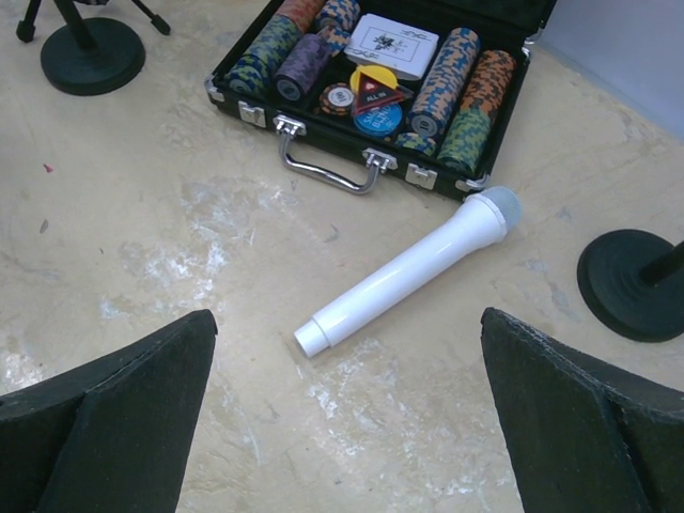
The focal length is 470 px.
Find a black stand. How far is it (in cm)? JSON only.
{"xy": [639, 282], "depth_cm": 41.4}
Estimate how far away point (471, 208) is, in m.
0.411
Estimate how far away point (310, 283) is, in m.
0.418
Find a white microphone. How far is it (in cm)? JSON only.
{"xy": [484, 218], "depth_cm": 40.4}
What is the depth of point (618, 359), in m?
0.400
